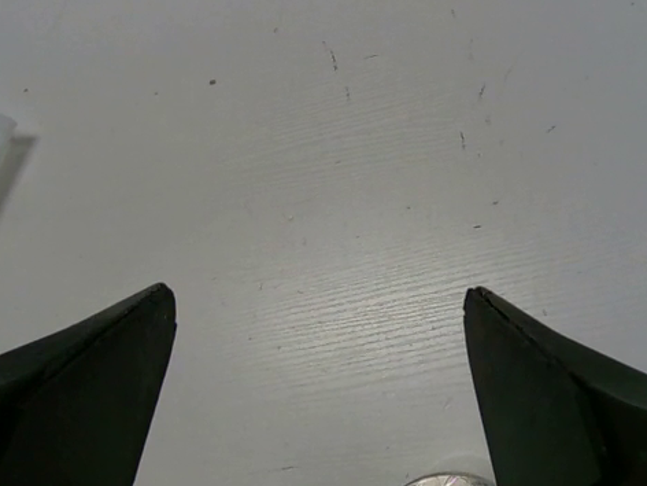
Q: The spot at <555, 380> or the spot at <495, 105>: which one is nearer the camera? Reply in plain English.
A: When the spot at <555, 380> and the spot at <495, 105> are compared by distance to the camera, the closer is the spot at <555, 380>.
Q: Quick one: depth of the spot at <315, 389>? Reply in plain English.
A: Along the camera's viewing axis, the spot at <315, 389> is 37.1 centimeters out.
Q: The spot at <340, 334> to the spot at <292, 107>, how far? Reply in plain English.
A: Straight-line distance, the spot at <340, 334> to the spot at <292, 107>: 19.3 centimeters.
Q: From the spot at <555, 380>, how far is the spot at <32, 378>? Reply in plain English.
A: Going straight from the spot at <555, 380> to the spot at <32, 378> covers 8.3 centimeters.
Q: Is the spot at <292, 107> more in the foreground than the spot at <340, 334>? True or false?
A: false
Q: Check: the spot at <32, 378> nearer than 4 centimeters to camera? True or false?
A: false
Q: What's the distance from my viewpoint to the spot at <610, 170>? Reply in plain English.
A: The spot at <610, 170> has a depth from the camera of 36.1 centimeters.
